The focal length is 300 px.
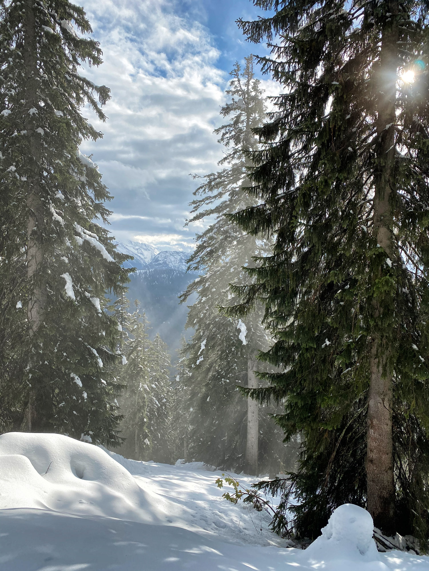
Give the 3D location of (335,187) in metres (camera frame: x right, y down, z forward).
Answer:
(1.99, -1.61, 4.98)

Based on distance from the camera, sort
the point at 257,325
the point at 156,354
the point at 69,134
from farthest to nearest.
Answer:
the point at 156,354 → the point at 257,325 → the point at 69,134

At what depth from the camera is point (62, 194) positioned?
924 cm

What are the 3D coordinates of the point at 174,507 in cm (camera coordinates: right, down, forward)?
(-75, 415, 568)

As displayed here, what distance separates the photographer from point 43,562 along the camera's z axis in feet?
6.98

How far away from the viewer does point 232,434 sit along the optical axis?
53.0ft

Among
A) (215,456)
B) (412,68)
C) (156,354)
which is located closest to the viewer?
(412,68)

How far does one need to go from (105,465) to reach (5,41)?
11611mm

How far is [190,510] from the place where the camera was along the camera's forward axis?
583 centimetres

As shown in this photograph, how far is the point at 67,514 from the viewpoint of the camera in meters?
3.32

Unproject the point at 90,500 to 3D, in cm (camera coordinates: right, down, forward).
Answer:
(-173, 300, 424)

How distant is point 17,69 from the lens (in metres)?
8.88

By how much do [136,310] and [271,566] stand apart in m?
26.7

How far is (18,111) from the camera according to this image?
8.76 m

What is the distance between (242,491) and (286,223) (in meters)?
7.26

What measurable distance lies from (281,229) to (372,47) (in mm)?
3108

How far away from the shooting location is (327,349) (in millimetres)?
5008

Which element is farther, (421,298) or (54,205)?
(54,205)

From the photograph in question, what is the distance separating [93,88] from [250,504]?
1296 cm

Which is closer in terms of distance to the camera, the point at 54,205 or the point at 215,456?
the point at 54,205

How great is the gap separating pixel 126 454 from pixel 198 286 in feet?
77.0

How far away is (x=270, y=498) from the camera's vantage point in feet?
28.5

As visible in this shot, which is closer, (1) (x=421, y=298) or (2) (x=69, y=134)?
(1) (x=421, y=298)
